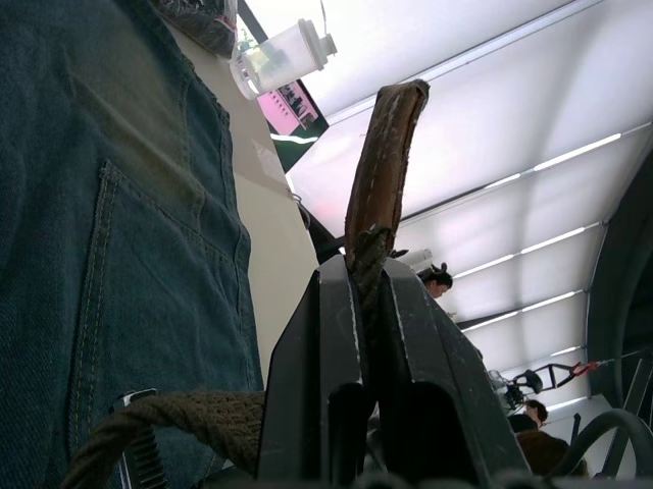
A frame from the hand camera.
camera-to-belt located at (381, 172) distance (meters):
0.083
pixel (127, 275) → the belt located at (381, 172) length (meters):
0.184
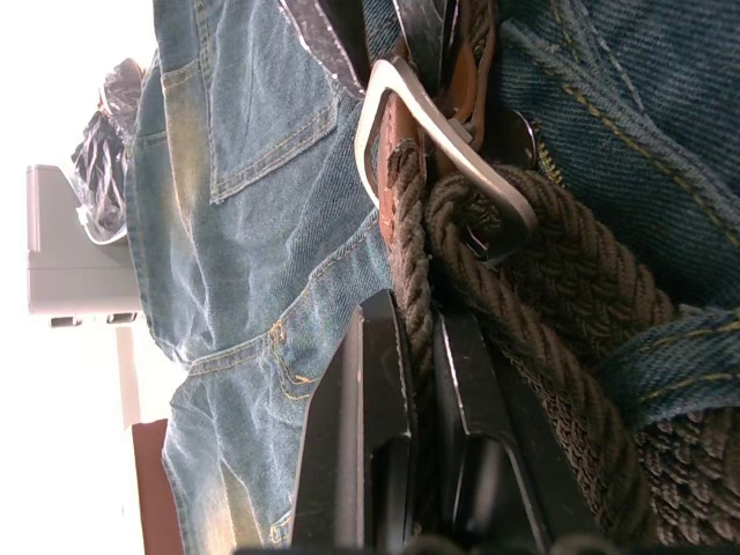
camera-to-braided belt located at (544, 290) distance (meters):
0.084
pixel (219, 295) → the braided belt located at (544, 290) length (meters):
0.205
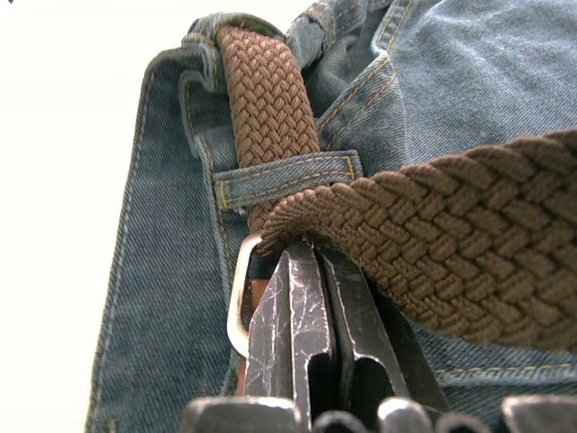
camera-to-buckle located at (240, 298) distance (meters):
0.101
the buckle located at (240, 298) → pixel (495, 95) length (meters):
0.135
